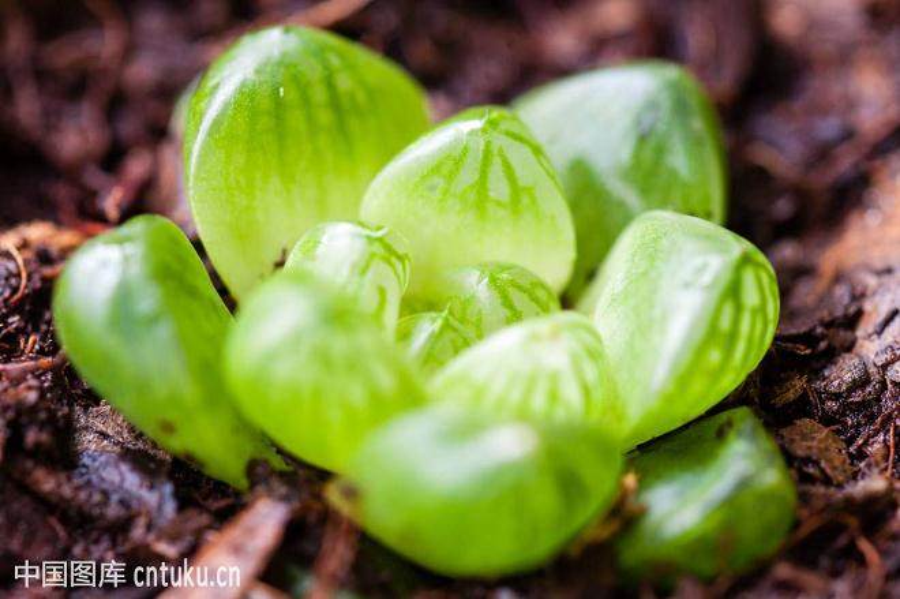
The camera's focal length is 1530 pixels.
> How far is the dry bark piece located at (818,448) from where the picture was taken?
0.091 m.
